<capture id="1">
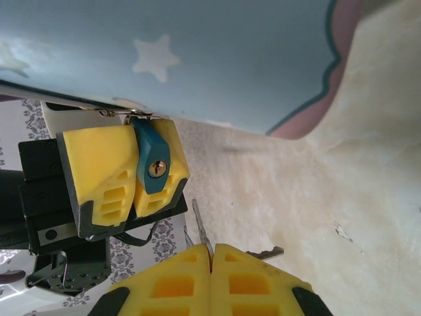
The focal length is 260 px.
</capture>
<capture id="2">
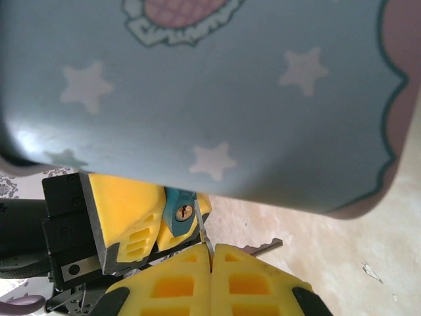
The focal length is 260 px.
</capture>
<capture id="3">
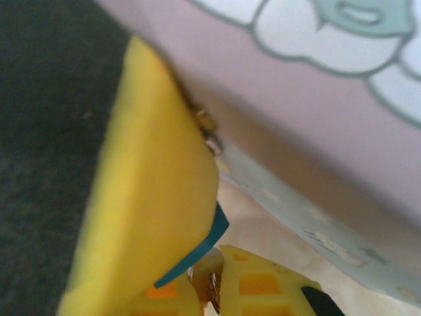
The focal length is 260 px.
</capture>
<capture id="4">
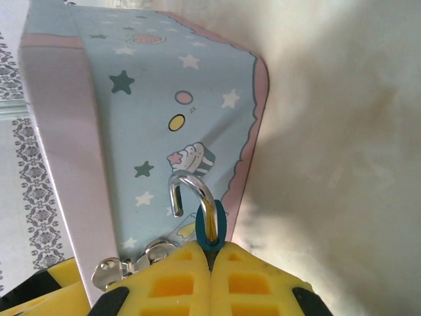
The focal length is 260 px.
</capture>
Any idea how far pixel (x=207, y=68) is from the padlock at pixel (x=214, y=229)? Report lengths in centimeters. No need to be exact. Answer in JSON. {"estimate_cm": 5}
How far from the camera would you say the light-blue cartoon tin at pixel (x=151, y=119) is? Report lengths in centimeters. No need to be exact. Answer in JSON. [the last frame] {"estimate_cm": 8}
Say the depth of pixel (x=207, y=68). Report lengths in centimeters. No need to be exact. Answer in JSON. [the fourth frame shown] {"estimate_cm": 8}
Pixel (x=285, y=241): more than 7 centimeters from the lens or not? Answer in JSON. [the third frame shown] {"estimate": true}
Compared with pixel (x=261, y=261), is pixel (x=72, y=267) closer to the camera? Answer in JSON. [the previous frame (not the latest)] {"estimate": true}
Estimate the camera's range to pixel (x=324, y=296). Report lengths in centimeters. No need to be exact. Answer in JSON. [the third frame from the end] {"estimate_cm": 18}
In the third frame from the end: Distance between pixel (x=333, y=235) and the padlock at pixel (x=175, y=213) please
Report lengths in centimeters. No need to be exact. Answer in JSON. {"estimate_cm": 10}
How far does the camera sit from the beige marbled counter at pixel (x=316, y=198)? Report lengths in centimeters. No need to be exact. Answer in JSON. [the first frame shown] {"estimate_cm": 15}
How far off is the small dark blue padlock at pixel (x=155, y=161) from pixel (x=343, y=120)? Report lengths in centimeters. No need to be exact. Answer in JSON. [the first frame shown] {"estimate_cm": 9}
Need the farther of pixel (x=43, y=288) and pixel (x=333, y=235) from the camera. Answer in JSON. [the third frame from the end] {"estimate": "pixel (x=43, y=288)"}
